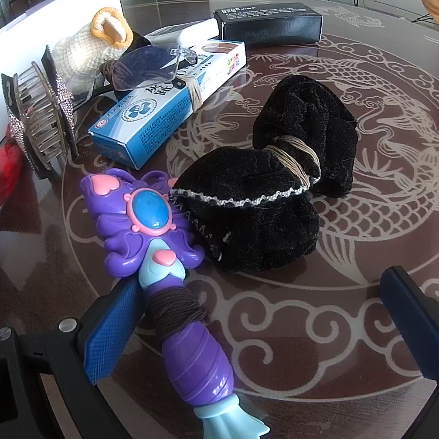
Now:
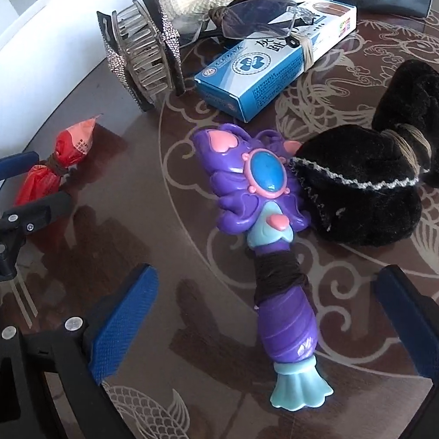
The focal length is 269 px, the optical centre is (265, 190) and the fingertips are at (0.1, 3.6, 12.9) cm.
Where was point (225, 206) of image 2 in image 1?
[110, 248]
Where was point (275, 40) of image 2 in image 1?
[163, 85]
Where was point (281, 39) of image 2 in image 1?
[168, 82]
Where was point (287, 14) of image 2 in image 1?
[168, 57]
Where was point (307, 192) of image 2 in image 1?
[195, 225]
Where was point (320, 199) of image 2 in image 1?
[207, 229]
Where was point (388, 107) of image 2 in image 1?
[263, 122]
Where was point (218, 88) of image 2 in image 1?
[107, 137]
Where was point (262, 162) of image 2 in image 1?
[144, 200]
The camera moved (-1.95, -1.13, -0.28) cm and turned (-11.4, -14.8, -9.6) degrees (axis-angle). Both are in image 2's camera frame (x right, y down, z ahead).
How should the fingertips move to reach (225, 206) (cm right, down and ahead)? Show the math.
Same point in image 1: (110, 248)
Lens distortion: too large to triangulate
Depth ≈ 10.5 cm
Right of the camera = (x - centre x) × depth / focal length = (225 - 265) × 10.5 / 269 = -1.6 cm
Down from the camera = (y - centre y) × depth / focal length = (206 - 190) × 10.5 / 269 = 0.6 cm
Offset = (right, down, depth) - fingertips = (-1.6, 0.6, 10.5) - (0.1, 3.6, 12.9) = (-1.7, -3.0, -2.4) cm
Is that point where the fingertips would close? no
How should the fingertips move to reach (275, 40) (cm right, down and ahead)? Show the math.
Same point in image 1: (163, 85)
Lens distortion: too large to triangulate
Depth ≈ 16.1 cm
Right of the camera ≈ 0.7 cm
Down from the camera ≈ -10.1 cm
Offset = (right, down, depth) - fingertips = (0.7, -10.1, 16.1) - (0.1, 3.6, 12.9) = (0.6, -13.7, 3.2) cm
Is that point where the fingertips would close? no
